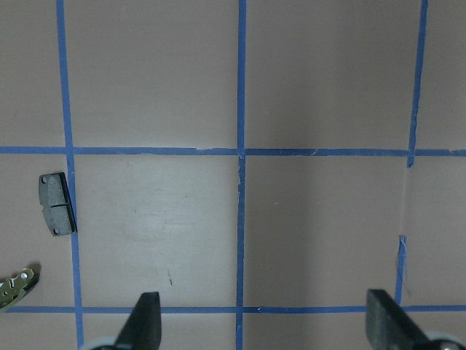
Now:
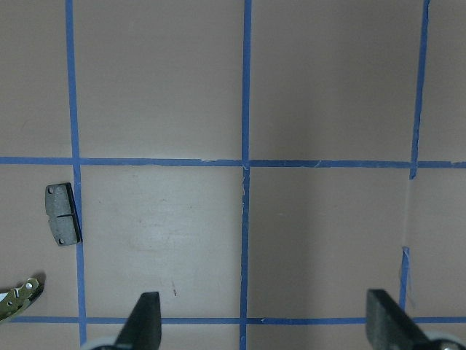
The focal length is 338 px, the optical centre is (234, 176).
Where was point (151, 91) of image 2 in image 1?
[144, 78]
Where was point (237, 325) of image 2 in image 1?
[233, 314]
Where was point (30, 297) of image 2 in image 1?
[26, 287]
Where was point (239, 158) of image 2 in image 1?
[235, 147]
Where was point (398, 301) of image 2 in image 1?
[395, 291]
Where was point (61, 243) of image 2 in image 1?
[56, 233]
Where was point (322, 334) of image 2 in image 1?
[318, 322]
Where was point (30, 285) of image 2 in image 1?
[25, 275]
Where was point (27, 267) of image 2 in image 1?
[22, 257]
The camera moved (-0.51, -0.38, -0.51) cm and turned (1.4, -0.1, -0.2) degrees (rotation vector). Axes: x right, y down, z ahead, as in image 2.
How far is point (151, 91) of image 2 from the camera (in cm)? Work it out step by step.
Same point in image 1: (144, 78)
Lens distortion: small
With the camera's turn undone = (144, 78) rotated by (-1.4, 0.1, 0.2) degrees = (146, 87)
Parallax in x = 146 - 151 = -5 px, too small to triangulate
Estimated depth: about 46.8 cm
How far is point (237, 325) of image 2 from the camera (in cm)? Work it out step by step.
Same point in image 1: (233, 314)
Lens distortion: small
With the camera's turn undone = (233, 314) rotated by (-1.4, 0.1, 0.2) degrees = (233, 324)
Parallax in x = 233 - 237 = -4 px, too small to triangulate
Estimated depth: about 51.2 cm
